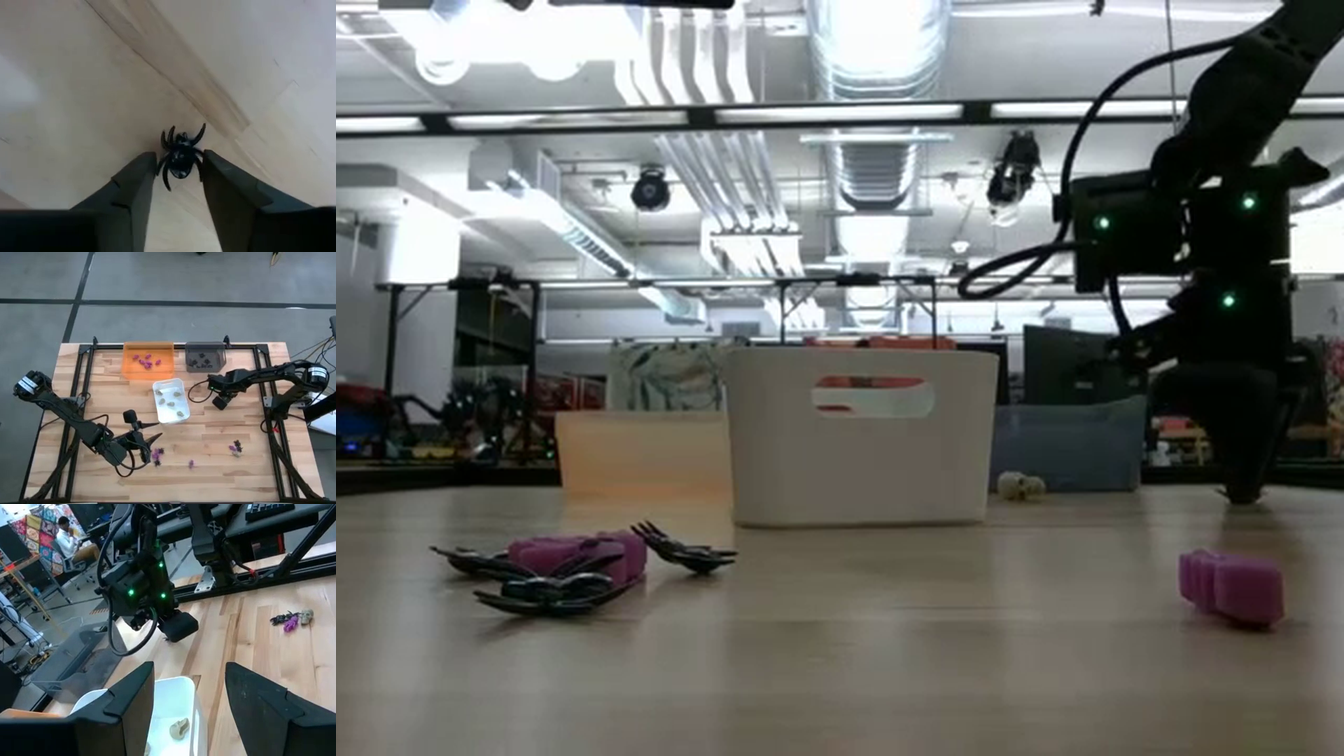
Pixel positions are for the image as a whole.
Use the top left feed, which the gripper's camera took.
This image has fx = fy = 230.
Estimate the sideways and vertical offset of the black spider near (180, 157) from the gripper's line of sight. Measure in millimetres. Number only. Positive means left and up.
(1, 4)
